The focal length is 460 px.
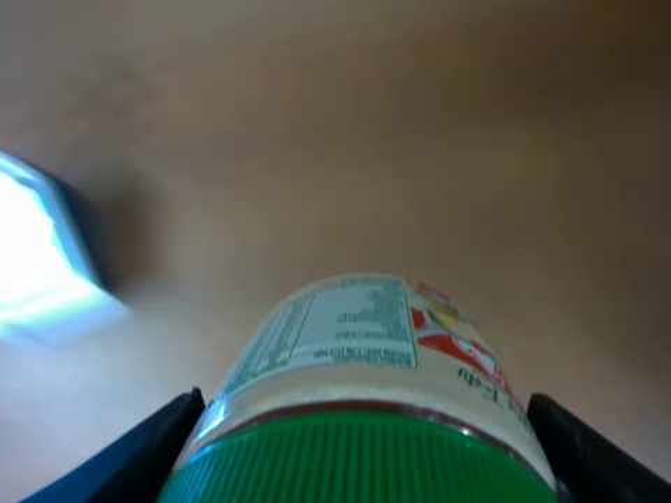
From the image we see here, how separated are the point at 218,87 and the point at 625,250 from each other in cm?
37.6

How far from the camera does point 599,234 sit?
0.363 m

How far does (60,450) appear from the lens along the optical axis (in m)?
0.361

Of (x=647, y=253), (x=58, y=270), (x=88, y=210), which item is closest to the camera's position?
(x=58, y=270)

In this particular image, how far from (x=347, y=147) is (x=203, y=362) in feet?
0.698

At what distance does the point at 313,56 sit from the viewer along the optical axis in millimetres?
406

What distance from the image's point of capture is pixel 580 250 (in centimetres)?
36.1

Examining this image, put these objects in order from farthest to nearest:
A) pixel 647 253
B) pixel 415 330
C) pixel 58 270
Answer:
pixel 647 253 > pixel 58 270 > pixel 415 330

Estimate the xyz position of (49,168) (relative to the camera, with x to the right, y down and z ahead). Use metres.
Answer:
(-0.245, -0.072, 0.404)

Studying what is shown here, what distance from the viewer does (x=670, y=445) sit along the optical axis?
1.083 feet

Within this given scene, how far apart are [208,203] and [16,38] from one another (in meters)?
0.215

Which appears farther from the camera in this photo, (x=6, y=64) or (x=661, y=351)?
(x=6, y=64)

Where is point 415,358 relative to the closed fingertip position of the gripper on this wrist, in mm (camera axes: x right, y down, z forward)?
(7, -17, -20)

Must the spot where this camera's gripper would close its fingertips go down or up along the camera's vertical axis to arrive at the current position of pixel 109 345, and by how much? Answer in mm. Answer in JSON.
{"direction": "down", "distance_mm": 41}

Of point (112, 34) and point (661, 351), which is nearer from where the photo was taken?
point (661, 351)

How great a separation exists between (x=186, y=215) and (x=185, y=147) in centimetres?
6.1

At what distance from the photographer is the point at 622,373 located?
342 millimetres

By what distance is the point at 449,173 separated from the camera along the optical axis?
38.0 centimetres

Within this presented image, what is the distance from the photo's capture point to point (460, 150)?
38.3 centimetres

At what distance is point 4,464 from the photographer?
1.190ft

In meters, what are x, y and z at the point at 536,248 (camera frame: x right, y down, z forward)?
(0.166, -0.003, 0.364)

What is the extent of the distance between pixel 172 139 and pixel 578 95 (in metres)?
0.358

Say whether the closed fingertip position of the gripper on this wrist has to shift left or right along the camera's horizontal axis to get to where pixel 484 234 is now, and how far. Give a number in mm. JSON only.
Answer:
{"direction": "right", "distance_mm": 118}

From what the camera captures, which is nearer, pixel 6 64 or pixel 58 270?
pixel 58 270

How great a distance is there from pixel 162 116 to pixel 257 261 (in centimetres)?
15.7

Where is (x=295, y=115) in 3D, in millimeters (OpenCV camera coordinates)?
(-34, -119, 398)

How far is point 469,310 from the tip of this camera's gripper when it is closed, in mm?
284
